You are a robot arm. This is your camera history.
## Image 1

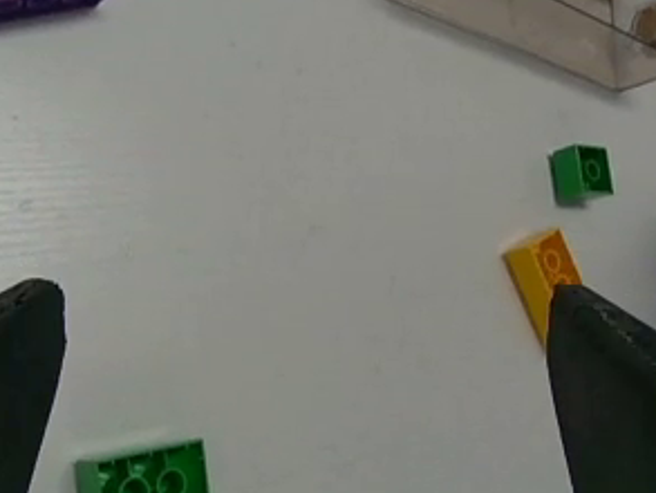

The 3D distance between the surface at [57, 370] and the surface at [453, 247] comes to 0.373 meters.
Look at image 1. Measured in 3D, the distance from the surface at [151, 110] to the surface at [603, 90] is 0.350 meters.
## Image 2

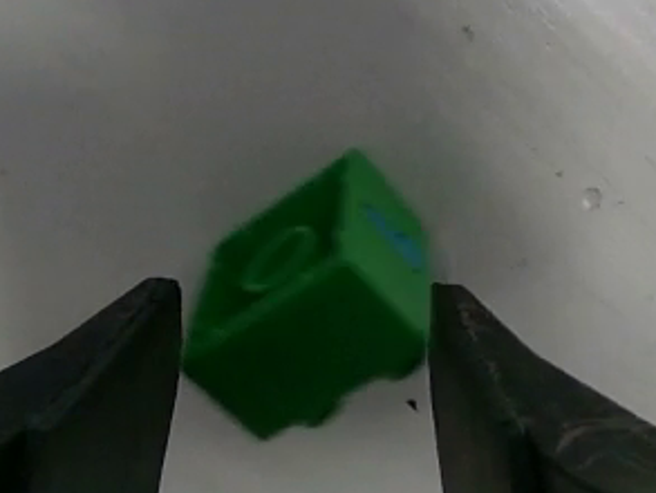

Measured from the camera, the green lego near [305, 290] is 0.118 meters away.
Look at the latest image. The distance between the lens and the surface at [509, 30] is 0.126 meters.
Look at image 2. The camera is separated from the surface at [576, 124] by 0.133 meters.
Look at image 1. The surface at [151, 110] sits 0.404 meters from the camera.
